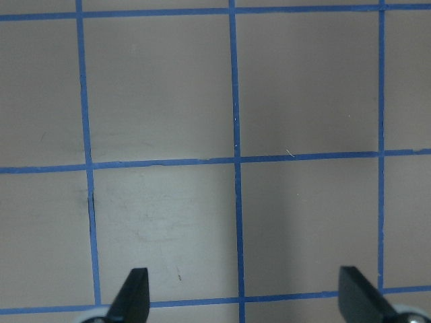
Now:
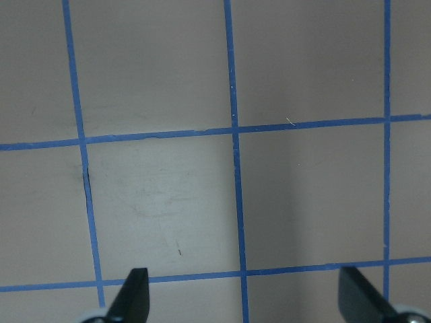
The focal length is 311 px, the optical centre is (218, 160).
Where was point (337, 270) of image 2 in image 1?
[333, 298]
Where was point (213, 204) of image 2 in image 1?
[214, 230]
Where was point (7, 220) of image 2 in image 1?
[10, 242]
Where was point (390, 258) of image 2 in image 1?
[384, 286]
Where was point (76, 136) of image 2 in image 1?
[83, 162]
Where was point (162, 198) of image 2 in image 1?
[164, 224]
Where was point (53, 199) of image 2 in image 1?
[57, 222]
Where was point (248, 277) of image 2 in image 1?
[246, 304]
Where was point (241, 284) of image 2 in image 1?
[239, 311]
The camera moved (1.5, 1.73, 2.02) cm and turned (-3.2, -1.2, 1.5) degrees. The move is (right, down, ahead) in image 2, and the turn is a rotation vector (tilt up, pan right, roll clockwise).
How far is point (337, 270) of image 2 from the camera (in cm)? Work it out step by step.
Match in image 1: (333, 298)
Lens distortion: small
With the camera's turn undone = (333, 298) rotated by (3.2, 1.2, -1.5) degrees = (341, 276)
Disparity in y = 276 - 270 = 6 px, too small to triangulate
Estimated depth ≈ 52.4 cm
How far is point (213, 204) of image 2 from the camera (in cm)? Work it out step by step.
Match in image 1: (214, 230)
Lens distortion: small
With the camera's turn undone = (214, 230) rotated by (3.2, 1.2, -1.5) degrees = (222, 212)
Disparity in x = 222 - 213 = 9 px, too small to triangulate
Estimated depth ≈ 50.7 cm
